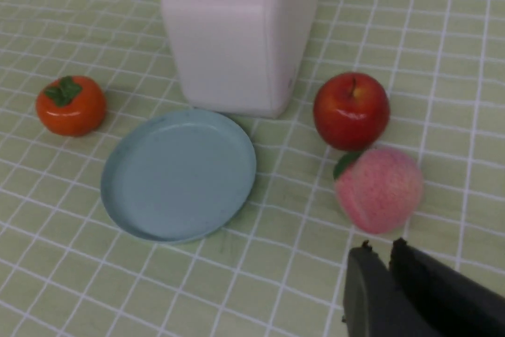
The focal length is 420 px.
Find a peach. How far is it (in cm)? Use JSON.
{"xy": [379, 179], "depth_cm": 38.1}
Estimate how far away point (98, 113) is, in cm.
56.7
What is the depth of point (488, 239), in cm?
40.1
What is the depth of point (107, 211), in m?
0.483
